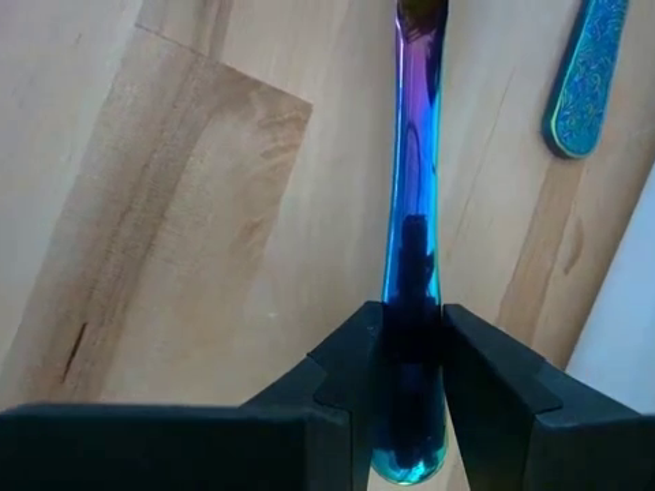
From where the fingers are now, what move reaches the iridescent knife seen at 411,177? Give all three directions.
A: 0.1 centimetres to the left / 3.6 centimetres up / 0.8 centimetres forward B: 0.1 centimetres to the left / 3.6 centimetres down / 0.8 centimetres forward
A: 0.1 centimetres to the left / 3.6 centimetres up / 0.8 centimetres forward
